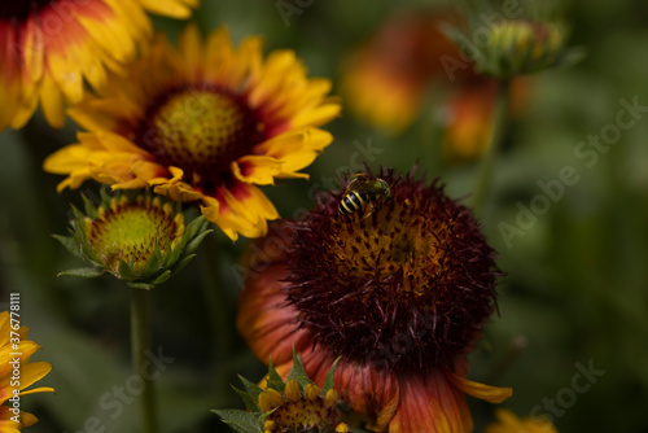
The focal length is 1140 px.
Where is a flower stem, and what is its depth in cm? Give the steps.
Location: (493, 144)
Edges: (476, 214), (508, 81)
Size in pixels = sqrt((508 - 476)^2 + (214 - 81)^2) = 137 px
True size ≈ 2.5 cm
Distance = focal length * true size / size in pixels = 1140 * 2.5 / 137 = 20.8 cm
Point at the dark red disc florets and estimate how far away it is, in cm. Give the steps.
Location: (394, 276)
Edges: (290, 271), (495, 281)
Size in pixels = sqrt((495 - 290)^2 + (281 - 271)^2) = 205 px
True size ≈ 3.0 cm
Distance = focal length * true size / size in pixels = 1140 * 3.0 / 205 = 16.7 cm
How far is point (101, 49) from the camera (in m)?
0.186
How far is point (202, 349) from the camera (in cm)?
22.6
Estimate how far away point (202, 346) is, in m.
0.224
